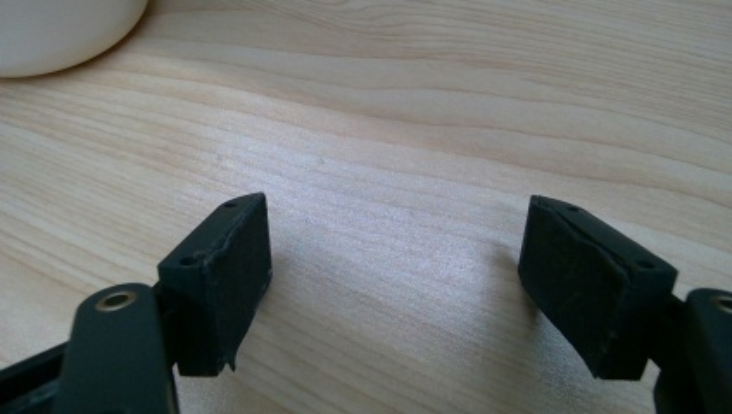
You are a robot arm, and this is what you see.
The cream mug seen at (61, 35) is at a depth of 127 mm.
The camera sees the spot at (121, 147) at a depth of 125 mm.
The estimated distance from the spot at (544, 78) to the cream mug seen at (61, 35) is 173 mm.
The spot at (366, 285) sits 104 mm from the camera.
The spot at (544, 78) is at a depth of 142 mm.
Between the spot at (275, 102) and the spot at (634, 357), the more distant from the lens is the spot at (275, 102).
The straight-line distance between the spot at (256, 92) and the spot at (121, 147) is 49 mm.
